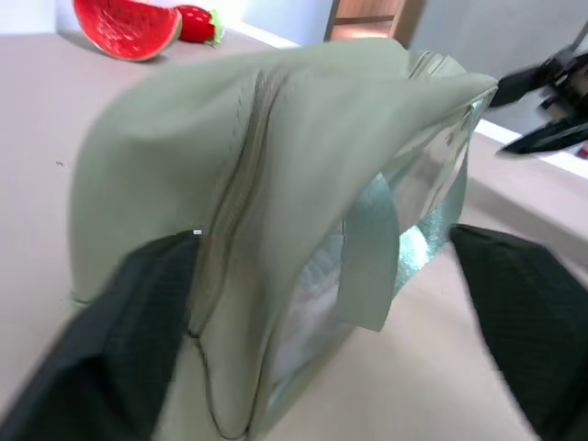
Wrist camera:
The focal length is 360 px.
Does the spot at pixel 404,333 lie beyond 40 centimeters of the camera?
No

In the actual world, the spot at pixel 178,174 is how far from the spot at pixel 381,204 in centimeters? Leave out the unit.
5.9

How far does the spot at pixel 404,333 sit from the spot at pixel 378,298 in centimeters? Leave out the unit.
12.1

Let me know the depth of the spot at pixel 381,204. (in centimeters) Leave out the unit.
10.7

Need depth of the spot at pixel 548,126 from the camera. (in centimeters) Leave out the unit.
31.9

